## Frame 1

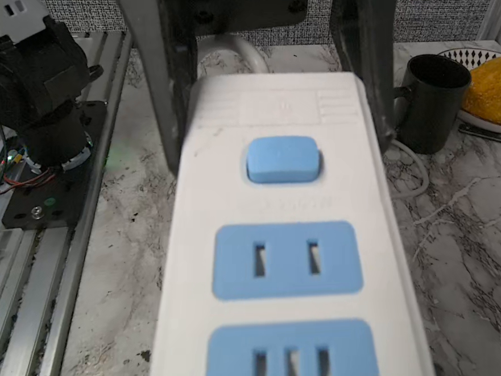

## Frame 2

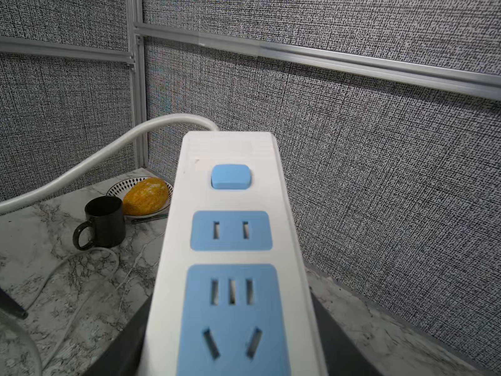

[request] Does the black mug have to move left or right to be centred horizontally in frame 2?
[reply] Right
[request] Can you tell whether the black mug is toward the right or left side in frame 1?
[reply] Right
